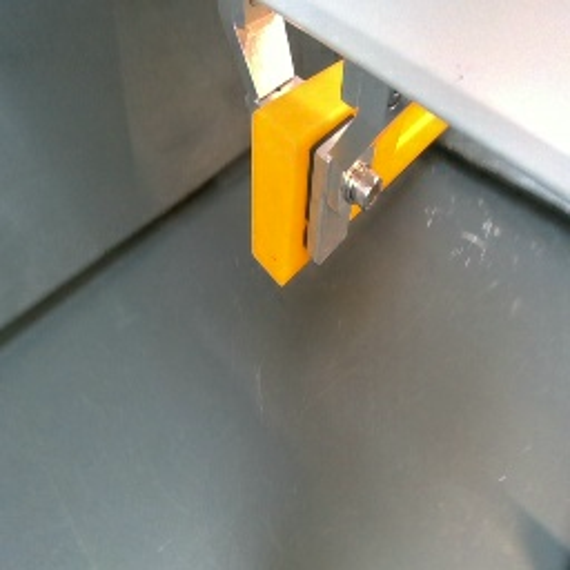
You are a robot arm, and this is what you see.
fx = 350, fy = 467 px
Ranking the spot at pixel (21, 239) and the spot at pixel (441, 524) by depth, the farther comes out as the spot at pixel (21, 239).
Between the spot at pixel (246, 401) and the spot at pixel (332, 517), the distance is 47 mm.
From the lens, the spot at pixel (246, 401) is about 146 mm away.
From the lens, the spot at pixel (339, 517) is about 125 mm away.
Seen from the camera, the spot at pixel (59, 25) lies at a depth of 163 mm.
Of the spot at pixel (272, 350) and the spot at pixel (332, 517), the one sitting further away is the spot at pixel (272, 350).
A straight line from the spot at pixel (441, 524) to the spot at pixel (339, 517) would be 37 mm long.
